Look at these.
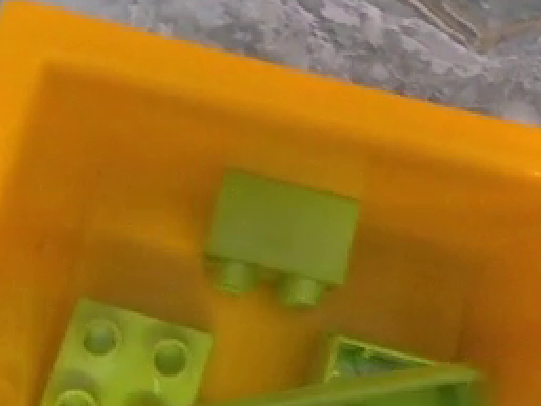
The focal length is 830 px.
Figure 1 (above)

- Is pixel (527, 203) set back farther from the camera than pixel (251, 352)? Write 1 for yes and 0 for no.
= 0
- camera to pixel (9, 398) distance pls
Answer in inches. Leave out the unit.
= 6.4
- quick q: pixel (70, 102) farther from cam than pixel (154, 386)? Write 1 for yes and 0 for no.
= 0
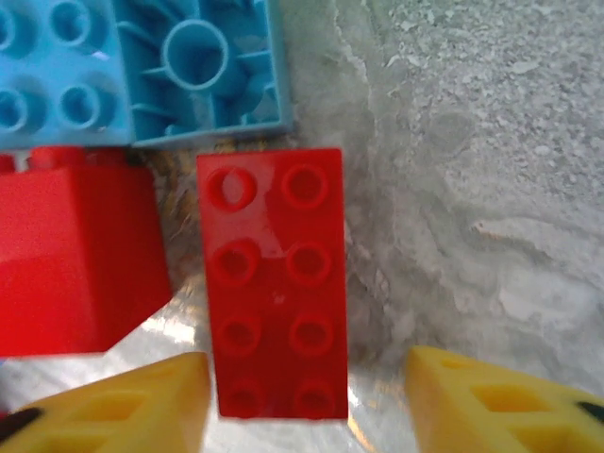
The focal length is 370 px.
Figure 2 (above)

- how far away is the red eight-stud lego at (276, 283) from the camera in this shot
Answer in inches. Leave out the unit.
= 3.2
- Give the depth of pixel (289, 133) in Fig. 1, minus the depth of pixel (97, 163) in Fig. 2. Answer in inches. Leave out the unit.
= 2.6
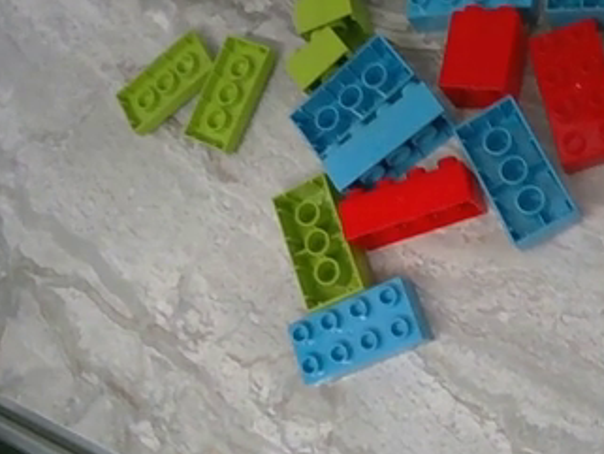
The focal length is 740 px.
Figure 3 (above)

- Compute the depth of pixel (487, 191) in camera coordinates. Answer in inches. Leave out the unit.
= 12.8
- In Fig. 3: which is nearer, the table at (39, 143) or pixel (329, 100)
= pixel (329, 100)
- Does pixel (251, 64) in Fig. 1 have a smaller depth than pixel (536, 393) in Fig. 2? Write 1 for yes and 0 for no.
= 0
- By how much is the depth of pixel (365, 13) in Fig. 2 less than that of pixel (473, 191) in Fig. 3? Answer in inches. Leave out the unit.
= 9.4
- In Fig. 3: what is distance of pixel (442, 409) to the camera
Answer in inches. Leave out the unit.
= 13.4
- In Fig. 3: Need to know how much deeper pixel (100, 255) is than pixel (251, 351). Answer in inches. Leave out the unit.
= 2.4
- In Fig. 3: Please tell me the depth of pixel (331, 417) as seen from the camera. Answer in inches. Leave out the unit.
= 14.4
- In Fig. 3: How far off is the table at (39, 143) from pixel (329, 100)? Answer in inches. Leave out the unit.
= 8.8
